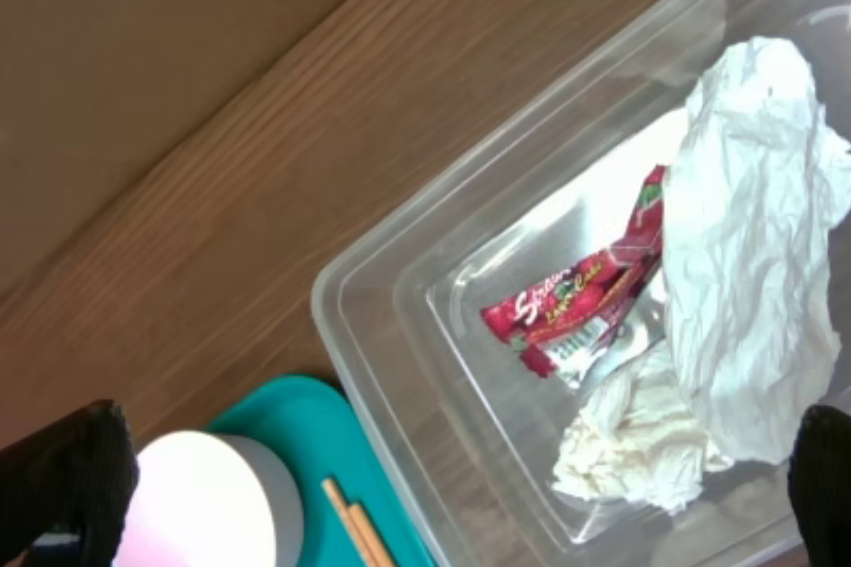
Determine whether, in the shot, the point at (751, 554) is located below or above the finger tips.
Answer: In the shot, the point at (751, 554) is below the finger tips.
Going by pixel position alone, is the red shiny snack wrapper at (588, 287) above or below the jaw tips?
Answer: In the photo, the red shiny snack wrapper at (588, 287) is above the jaw tips.
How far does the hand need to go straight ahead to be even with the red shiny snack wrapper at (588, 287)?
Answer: Looks like 20.8 centimetres.
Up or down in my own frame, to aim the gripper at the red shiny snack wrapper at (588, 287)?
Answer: The gripper should go down.
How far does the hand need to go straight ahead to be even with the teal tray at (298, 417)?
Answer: Looks like 25.7 centimetres.
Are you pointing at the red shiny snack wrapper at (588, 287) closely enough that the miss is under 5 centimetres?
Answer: no
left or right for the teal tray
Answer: The teal tray? left.
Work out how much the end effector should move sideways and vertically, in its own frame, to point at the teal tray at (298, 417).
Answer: The gripper should go 10.2 centimetres to the left and 23.6 centimetres down.
